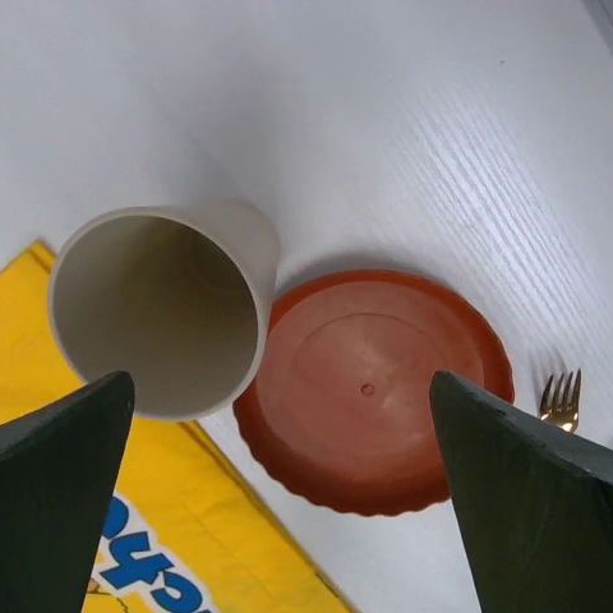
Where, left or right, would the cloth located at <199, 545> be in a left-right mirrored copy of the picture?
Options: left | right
right
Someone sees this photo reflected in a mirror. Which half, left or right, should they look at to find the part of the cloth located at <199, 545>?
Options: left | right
right
